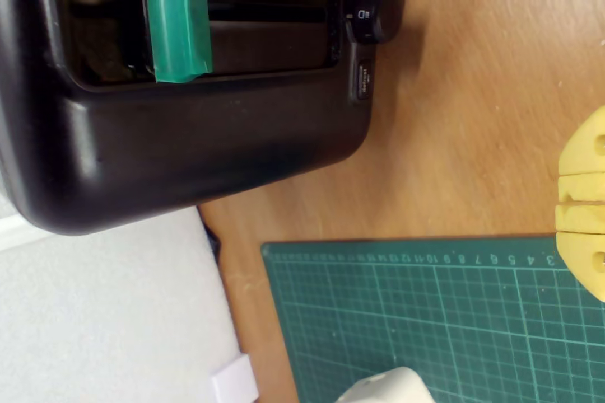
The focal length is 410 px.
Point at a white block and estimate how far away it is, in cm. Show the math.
Location: (233, 381)
Edges: (214, 386), (253, 377)
Apparent size = sqrt((253 - 214)**2 + (386 - 377)**2) = 40 px
Real size ~ 6.5 cm
Distance = focal length * real size / apparent size = 410 * 6.5 / 40 = 66.6 cm
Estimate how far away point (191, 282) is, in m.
0.64
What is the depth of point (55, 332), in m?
0.52
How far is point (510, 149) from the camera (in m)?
0.32
